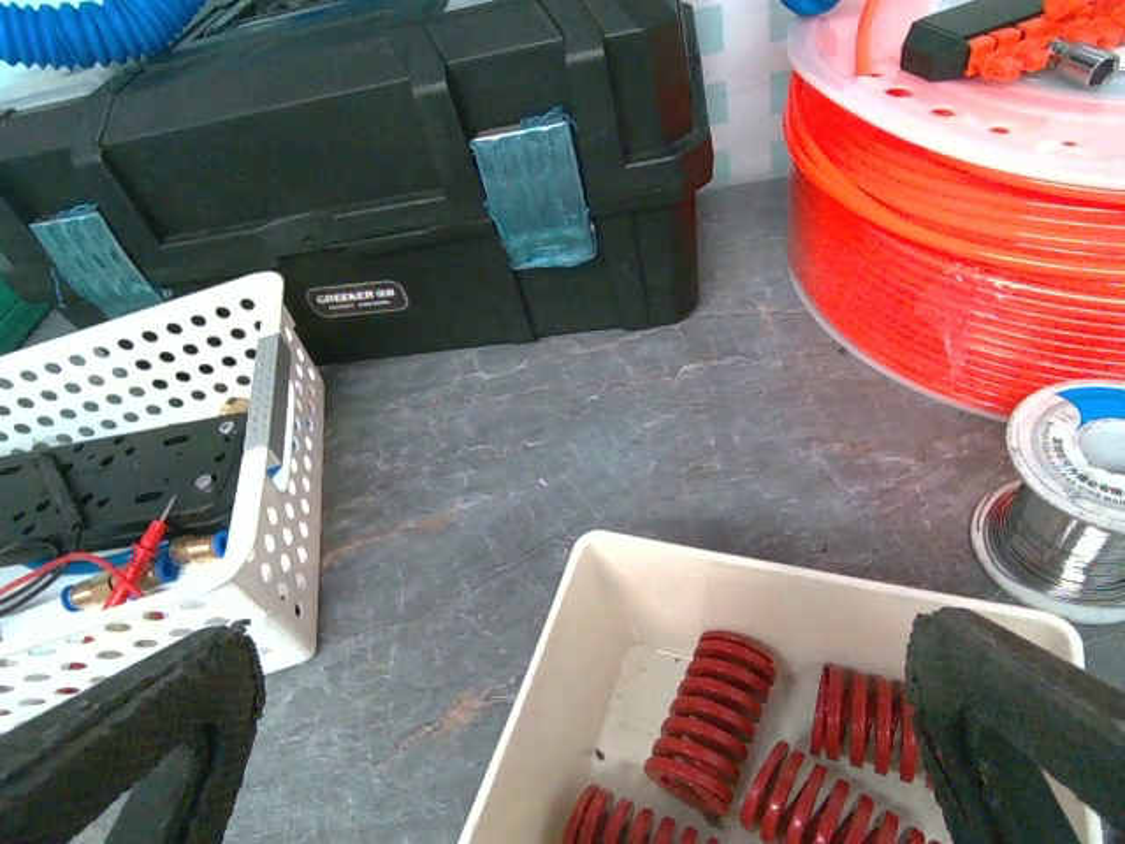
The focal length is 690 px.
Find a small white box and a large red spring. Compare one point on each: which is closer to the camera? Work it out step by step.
Small white box: at (638, 598), depth ≈ 24.5 cm
Large red spring: at (696, 756), depth ≈ 21.3 cm
Compare the depths: 21.3 < 24.5
Closer to the camera: large red spring
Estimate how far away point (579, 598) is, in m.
0.226
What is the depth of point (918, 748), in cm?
20.6
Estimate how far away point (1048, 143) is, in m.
0.241
